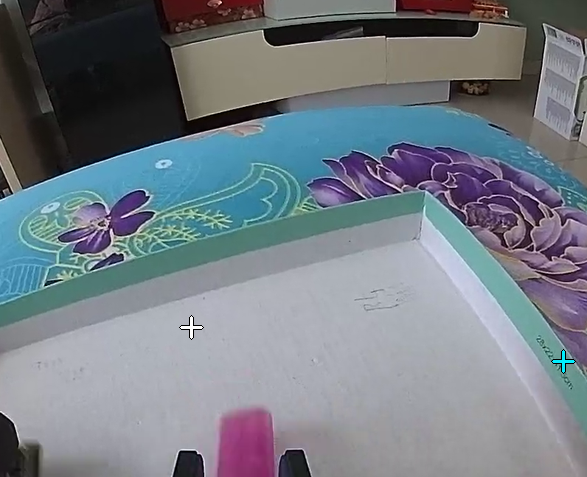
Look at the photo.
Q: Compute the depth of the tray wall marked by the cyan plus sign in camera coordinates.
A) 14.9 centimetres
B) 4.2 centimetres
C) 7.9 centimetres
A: A
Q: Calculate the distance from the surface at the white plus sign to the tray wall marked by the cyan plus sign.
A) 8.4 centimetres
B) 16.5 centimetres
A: B
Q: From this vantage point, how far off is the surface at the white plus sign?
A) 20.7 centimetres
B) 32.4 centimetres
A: A
